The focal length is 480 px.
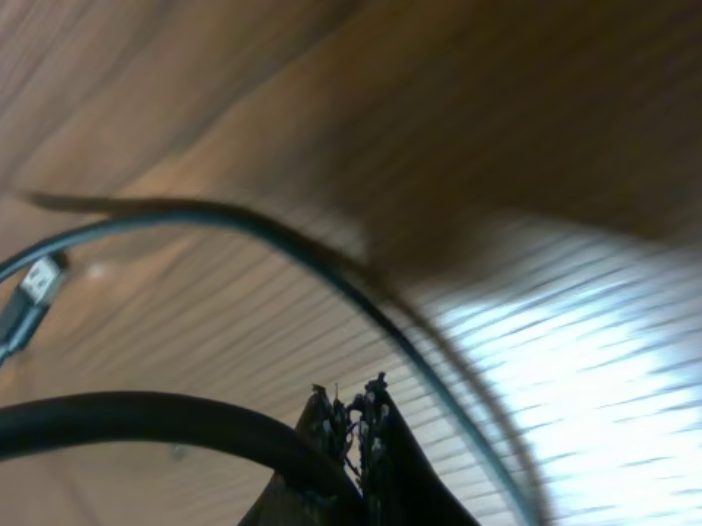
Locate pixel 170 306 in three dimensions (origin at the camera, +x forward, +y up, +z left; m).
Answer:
(0.144, -0.013, 0.055)

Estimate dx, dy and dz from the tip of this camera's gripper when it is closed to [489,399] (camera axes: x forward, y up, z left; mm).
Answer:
(23, 1, -37)

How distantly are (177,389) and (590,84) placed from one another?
0.144 m

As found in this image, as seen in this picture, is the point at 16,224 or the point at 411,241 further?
the point at 16,224

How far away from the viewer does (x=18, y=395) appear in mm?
193

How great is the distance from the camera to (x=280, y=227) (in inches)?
4.74

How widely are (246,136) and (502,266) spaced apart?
67 millimetres

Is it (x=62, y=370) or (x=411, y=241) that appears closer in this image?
(x=411, y=241)

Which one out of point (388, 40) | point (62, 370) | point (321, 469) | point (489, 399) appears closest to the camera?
point (321, 469)

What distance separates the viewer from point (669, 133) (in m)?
0.086

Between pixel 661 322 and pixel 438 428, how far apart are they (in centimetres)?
5.9

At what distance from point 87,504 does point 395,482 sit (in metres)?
0.205

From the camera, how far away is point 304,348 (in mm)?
132

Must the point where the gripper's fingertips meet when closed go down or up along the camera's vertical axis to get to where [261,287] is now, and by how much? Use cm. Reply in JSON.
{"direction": "up", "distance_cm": 2.8}

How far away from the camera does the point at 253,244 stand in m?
0.125

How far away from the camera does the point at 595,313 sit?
0.102m

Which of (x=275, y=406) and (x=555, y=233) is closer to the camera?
(x=555, y=233)

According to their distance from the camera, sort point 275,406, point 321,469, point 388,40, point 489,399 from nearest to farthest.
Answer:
point 321,469 → point 388,40 → point 489,399 → point 275,406

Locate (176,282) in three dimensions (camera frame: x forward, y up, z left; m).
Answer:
(0.139, -0.006, 0.052)

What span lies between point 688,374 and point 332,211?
0.084 metres

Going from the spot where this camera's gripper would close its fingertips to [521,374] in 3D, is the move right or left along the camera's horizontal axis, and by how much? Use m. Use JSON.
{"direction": "right", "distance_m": 0.043}

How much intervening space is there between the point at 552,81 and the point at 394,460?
7.3cm

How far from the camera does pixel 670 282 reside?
3.74 inches

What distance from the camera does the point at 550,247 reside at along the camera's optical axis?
10.0 cm

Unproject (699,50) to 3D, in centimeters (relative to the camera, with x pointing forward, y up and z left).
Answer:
(8.1, 3.6, -5.9)

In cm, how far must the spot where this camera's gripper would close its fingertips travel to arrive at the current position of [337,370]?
3.6

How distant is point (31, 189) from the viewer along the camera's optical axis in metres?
0.146
